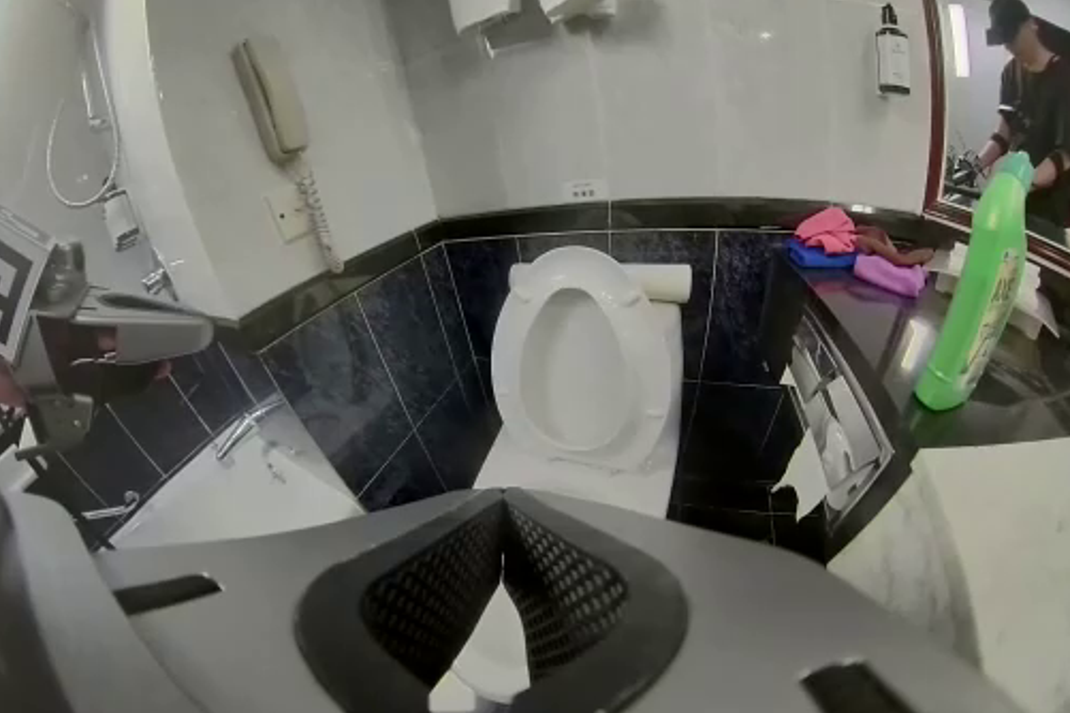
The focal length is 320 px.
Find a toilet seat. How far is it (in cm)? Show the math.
Position in the image: (581, 374)
Edges: (494, 338), (679, 373)
Size in the image = √((679 - 494)² + (373 - 338)²) = 188 px
Real size ≈ 34.8 cm
Depth = focal length · real size / size in the image = 320 · 34.8 / 188 = 59.2 cm
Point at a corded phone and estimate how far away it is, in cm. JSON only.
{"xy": [259, 62], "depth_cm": 33.9}
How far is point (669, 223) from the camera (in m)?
0.616
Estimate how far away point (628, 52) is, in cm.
48.0
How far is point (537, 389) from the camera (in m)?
0.653
